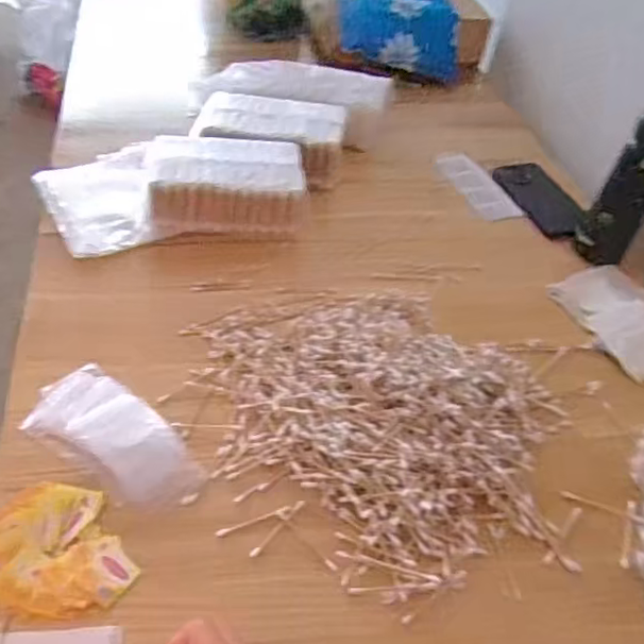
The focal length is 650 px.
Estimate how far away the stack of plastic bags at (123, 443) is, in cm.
61.1
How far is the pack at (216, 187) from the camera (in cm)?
82.1
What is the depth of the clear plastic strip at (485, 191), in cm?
91.4
